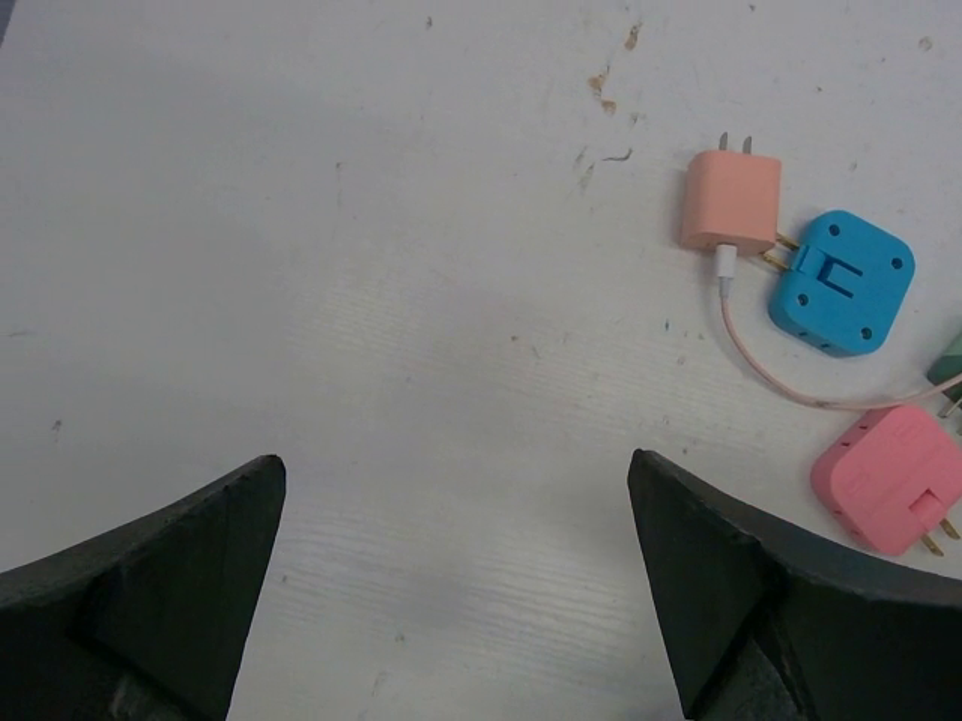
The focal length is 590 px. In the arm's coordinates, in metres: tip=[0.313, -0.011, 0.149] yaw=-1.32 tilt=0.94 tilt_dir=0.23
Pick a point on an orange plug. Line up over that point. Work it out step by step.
Orange plug: pixel (732, 188)
Going straight down, the gripper lands at: (460, 444)
Gap right in the picture ~ 0.128 m
Gap up in the picture ~ 0.122 m
Picture right, in the arm's axes = (cos(yaw), sin(yaw)) = (cos(-1.32), sin(-1.32)) = (0.248, -0.969)
Picture up, in the arm's axes = (-sin(yaw), cos(yaw)) = (0.969, 0.248)
Move = gap right * picture right + gap up * picture up = 0.128 * (0.248, -0.969) + 0.122 * (0.969, 0.248) = (0.150, -0.094) m
Target = tip + move = (0.313, -0.011) + (0.150, -0.094) = (0.463, -0.105) m
Distance to move = sqrt(0.150**2 + (-0.094)**2) = 0.177 m
Lined up to begin with (within 0.02 m)? 0.177 >= 0.02, so no
